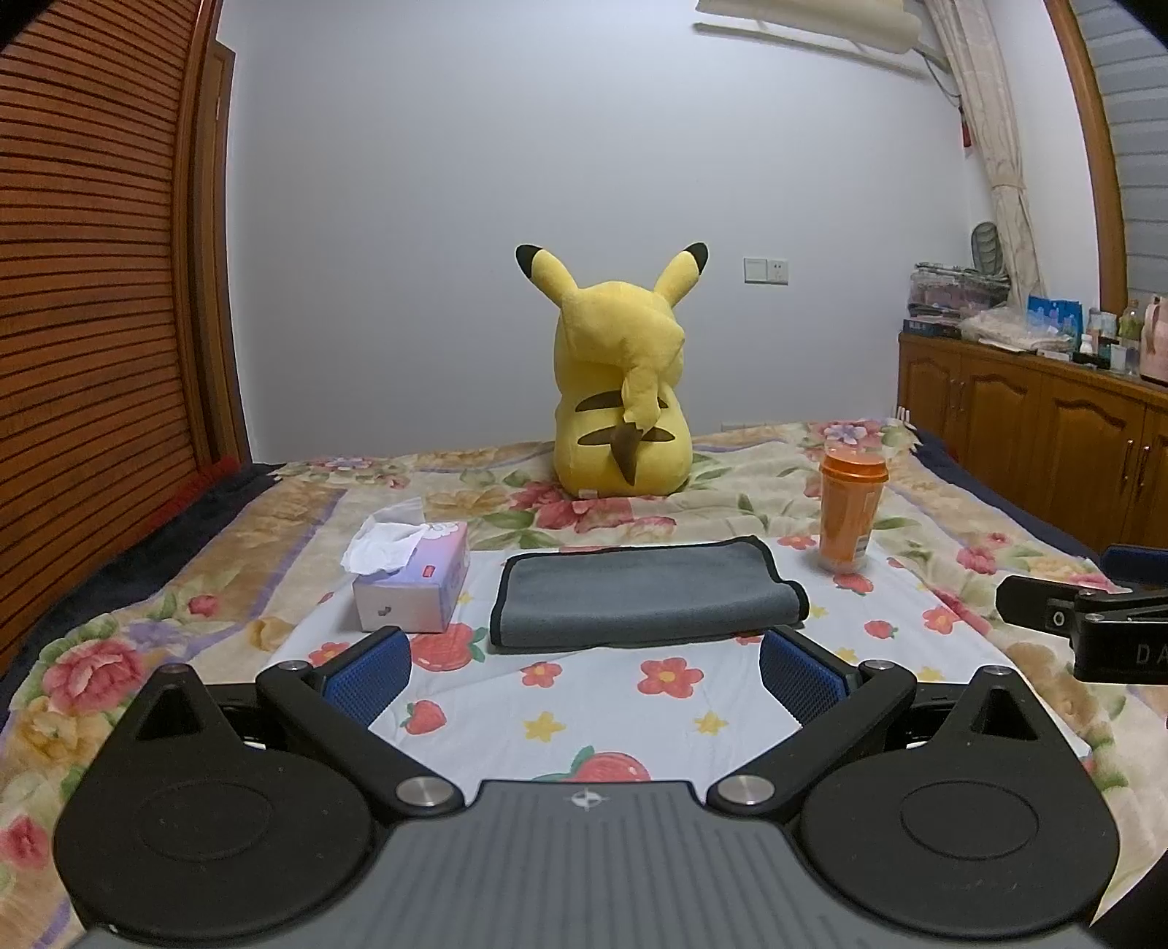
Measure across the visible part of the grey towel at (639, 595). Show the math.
Physical size ~ 29.7 cm
Edge pixels: (493, 606), (801, 584)
Size in the image = sqrt((801 - 493)**2 + (606 - 584)**2) = 309 px
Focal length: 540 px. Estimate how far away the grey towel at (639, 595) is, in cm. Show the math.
Distance from the camera = focal length * physical size / size in the image = 540 * 29.7 / 309 = 51.9 cm
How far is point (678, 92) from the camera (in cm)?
147.7
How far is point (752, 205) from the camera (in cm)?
164.1
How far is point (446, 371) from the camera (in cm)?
178.8
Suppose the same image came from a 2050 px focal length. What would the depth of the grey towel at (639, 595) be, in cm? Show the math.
Distance from the camera = focal length * physical size / size in the image = 2050 * 29.7 / 309 = 197.0 cm
